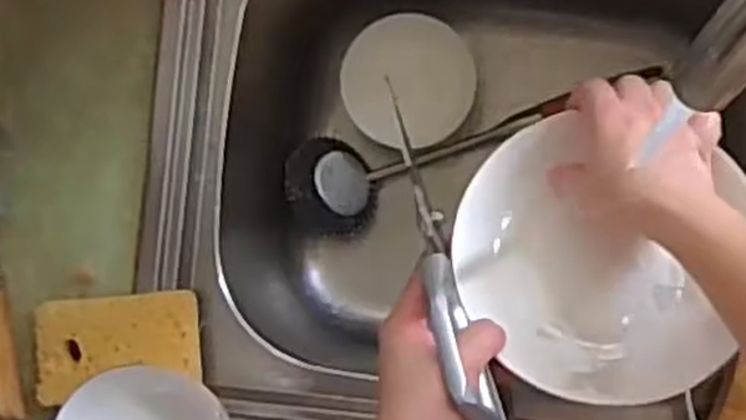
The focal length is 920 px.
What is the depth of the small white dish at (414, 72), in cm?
78.3
